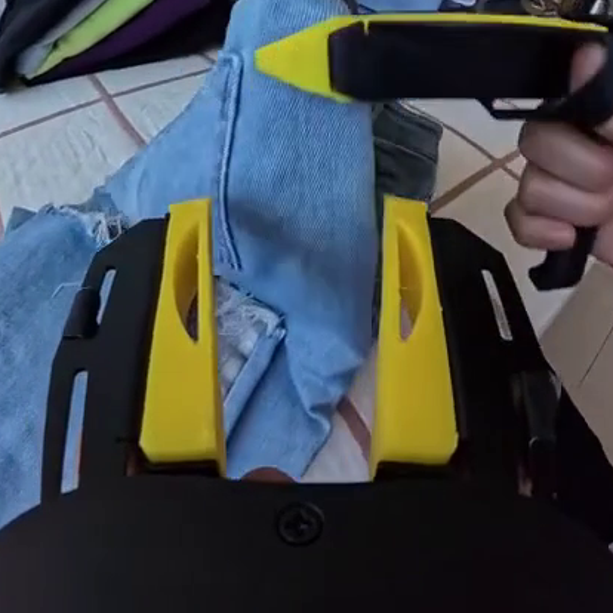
### please estimate depth for the point at (203, 28)
[A] 57.7 cm [B] 98.9 cm
[A]

### Depth estimate for the point at (434, 419), please.
[A] 3.9 cm [B] 7.3 cm
[B]

### distance from camera to the point at (2, 418)?
[A] 23.3 cm [B] 15.6 cm
[A]

